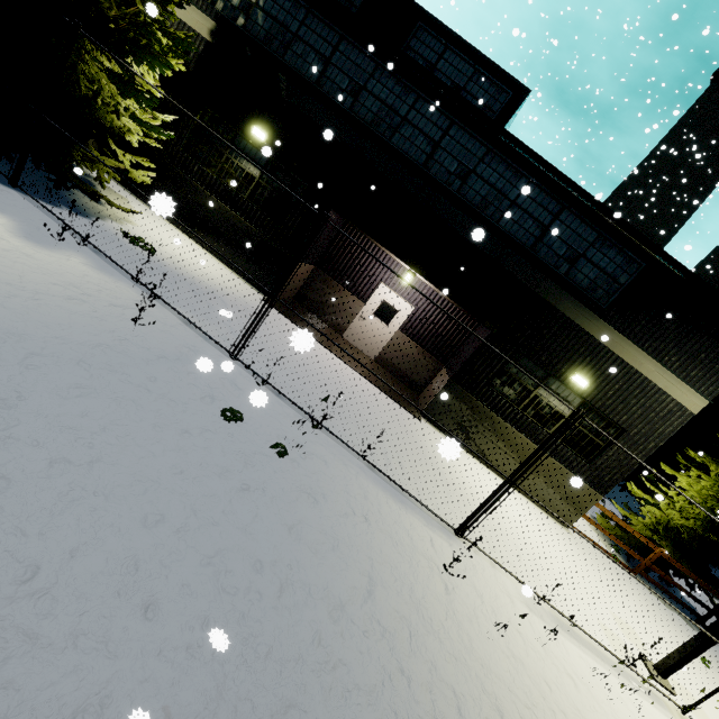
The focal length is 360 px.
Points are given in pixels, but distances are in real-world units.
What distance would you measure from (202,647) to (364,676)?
5.12 ft

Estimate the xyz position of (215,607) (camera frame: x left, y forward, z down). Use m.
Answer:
(1.20, 2.99, 2.06)

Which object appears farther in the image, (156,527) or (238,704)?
(156,527)

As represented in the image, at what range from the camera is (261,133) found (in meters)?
10.5

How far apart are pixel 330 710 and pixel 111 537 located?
7.41ft

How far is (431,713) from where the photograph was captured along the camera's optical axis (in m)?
3.42

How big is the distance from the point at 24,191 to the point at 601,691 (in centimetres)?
1307

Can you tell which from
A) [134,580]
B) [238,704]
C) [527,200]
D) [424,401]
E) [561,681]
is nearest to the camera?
[238,704]

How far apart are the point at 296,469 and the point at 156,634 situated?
2700 mm

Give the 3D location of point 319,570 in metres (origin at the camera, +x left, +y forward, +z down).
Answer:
(0.44, 3.99, 2.34)

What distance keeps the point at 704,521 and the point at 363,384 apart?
40.8 feet

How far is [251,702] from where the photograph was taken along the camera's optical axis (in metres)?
2.61

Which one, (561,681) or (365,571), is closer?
(365,571)

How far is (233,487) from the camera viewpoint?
13.7 ft

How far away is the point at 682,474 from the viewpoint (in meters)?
13.8

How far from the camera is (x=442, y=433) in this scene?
1159 centimetres

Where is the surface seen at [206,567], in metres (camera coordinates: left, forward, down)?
(1.36, 3.20, 1.85)

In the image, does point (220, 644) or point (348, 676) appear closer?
point (220, 644)

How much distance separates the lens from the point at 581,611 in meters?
7.31

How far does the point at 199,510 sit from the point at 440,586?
11.7ft

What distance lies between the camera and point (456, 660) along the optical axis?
13.7 ft

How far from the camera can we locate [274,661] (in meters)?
2.94

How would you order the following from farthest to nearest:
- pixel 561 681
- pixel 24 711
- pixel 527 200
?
pixel 527 200
pixel 561 681
pixel 24 711
